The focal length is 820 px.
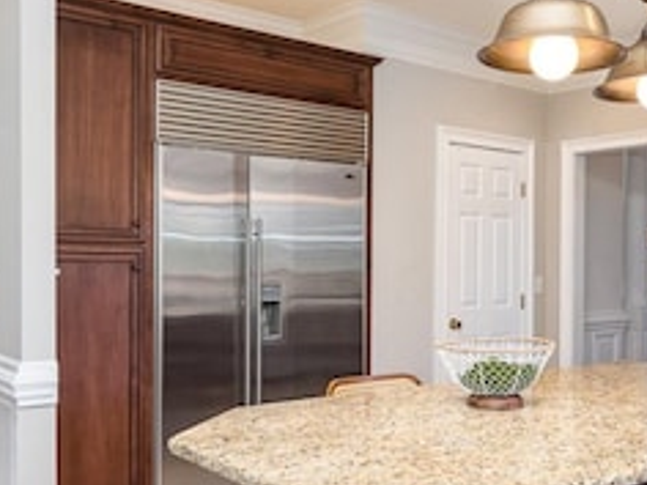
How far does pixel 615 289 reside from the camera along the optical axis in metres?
6.03

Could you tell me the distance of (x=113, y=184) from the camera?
12.5 feet

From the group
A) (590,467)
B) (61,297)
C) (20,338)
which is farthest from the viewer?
(61,297)

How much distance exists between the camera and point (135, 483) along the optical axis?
151 inches

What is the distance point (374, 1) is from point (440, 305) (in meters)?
1.78

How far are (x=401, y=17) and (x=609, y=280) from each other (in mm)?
2640

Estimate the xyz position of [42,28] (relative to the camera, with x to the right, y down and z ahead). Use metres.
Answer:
(-0.98, -0.76, 3.10)

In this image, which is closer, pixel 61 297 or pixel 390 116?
pixel 61 297

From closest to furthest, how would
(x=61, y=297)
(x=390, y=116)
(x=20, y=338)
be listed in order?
1. (x=20, y=338)
2. (x=61, y=297)
3. (x=390, y=116)

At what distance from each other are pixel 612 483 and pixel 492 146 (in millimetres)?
3992

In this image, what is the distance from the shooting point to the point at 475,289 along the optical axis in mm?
5081

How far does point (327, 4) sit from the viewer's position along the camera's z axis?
15.2 ft

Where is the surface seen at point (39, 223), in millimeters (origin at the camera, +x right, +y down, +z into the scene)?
(-984, -65, 3058)

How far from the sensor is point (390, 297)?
469 cm

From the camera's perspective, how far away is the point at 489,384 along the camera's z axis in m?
2.07

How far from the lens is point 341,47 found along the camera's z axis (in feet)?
15.2

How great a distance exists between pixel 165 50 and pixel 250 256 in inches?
40.9

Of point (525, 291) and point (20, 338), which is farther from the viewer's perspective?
point (525, 291)

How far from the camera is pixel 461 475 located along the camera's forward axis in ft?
4.69

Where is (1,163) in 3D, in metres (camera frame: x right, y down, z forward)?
(-1.17, -0.29, 3.22)

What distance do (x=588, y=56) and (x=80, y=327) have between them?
258 cm

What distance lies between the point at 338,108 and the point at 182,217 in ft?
3.54

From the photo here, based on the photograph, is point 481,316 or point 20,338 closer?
point 20,338
